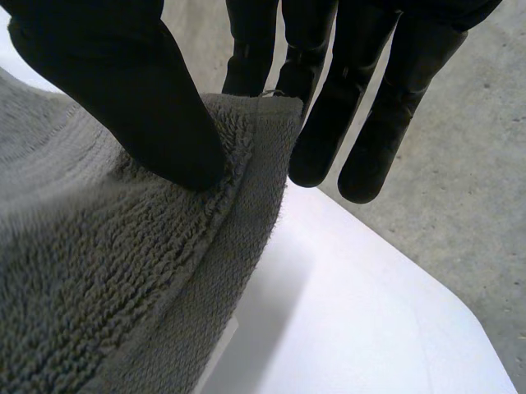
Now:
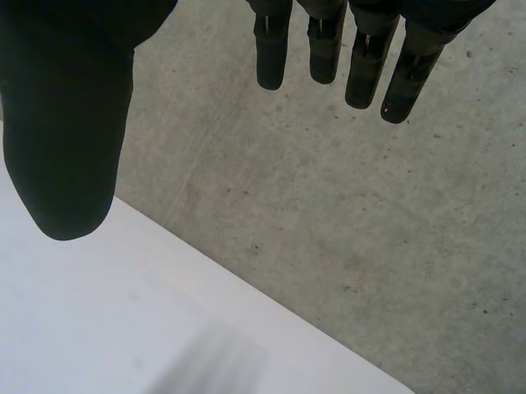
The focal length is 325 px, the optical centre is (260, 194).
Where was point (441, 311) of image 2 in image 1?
[522, 192]
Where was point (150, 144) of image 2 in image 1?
out of view
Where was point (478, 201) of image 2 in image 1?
out of view
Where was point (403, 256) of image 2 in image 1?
[480, 108]
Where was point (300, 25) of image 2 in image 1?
out of view
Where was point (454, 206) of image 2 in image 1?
out of view
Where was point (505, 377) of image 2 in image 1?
out of view
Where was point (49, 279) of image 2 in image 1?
out of view
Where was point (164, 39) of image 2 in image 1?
out of view
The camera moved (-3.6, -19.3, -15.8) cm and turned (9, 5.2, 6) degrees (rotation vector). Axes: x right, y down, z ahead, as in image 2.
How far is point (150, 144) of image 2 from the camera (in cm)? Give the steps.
Same point in image 1: out of view, so can't triangulate
Depth: about 72.8 cm
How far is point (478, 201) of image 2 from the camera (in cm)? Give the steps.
Same point in image 1: out of view, so can't triangulate
Depth: about 58.6 cm
